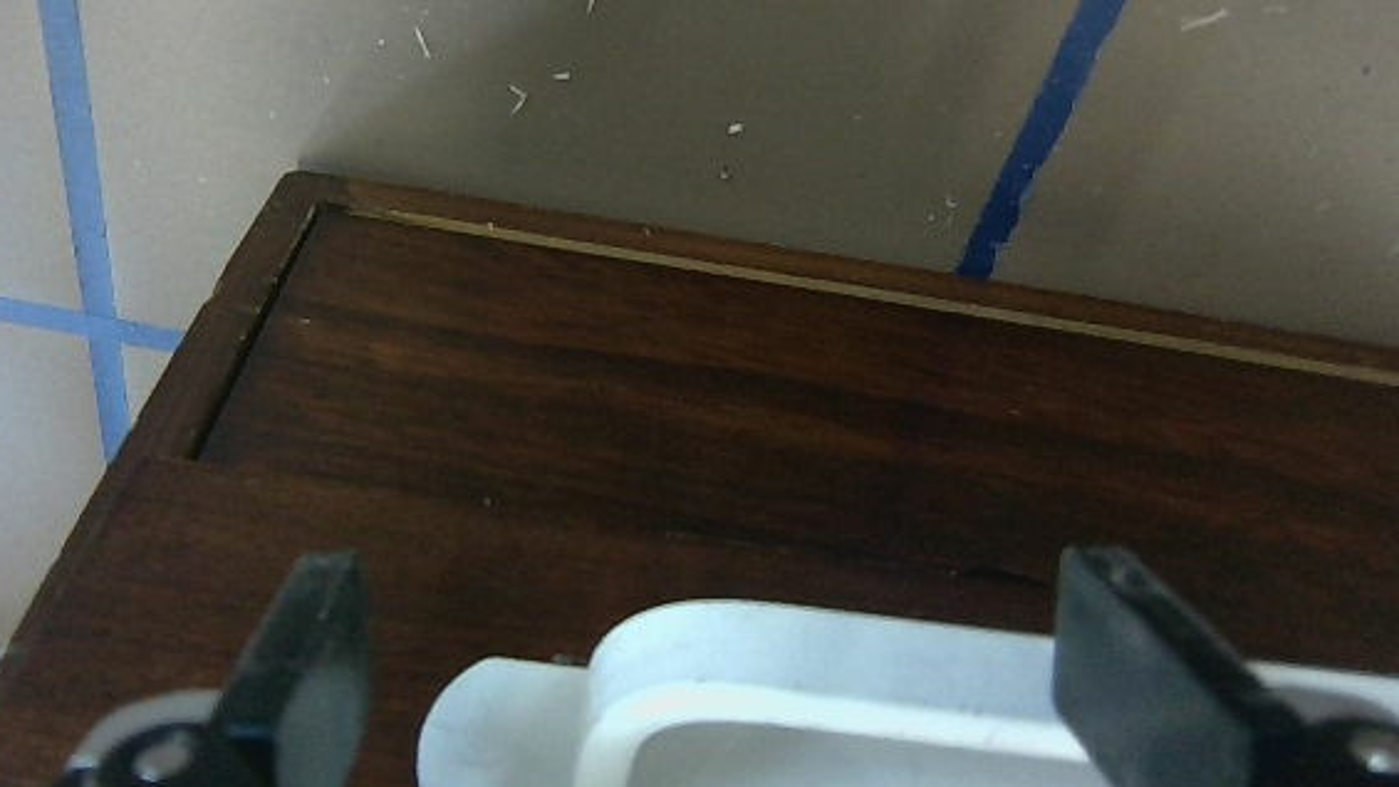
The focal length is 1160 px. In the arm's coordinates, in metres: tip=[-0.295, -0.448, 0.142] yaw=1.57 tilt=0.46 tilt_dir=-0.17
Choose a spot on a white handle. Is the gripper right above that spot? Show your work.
White handle: pixel (855, 686)
Where the gripper would land: (734, 55)
Offset right in the image ≈ 0.021 m
Offset up in the image ≈ -0.018 m
Image right, in the arm's axes = (cos(yaw), sin(yaw)) = (cos(1.57), sin(1.57)) = (0.001, 1.000)
Image up, in the arm's axes = (-sin(yaw), cos(yaw)) = (-1.000, 0.001)
Move = offset right * image right + offset up * image up = 0.021 * (0.001, 1.000) + (-0.018) * (-1.000, 0.001) = (0.018, 0.021) m
New position = tip + move = (-0.295, -0.448) + (0.018, 0.021) = (-0.277, -0.427) m
Length of the move = sqrt(0.018^2 + 0.021^2) = 0.028 m
Lined up (within 0.02 m)? 0.028 >= 0.02, so no
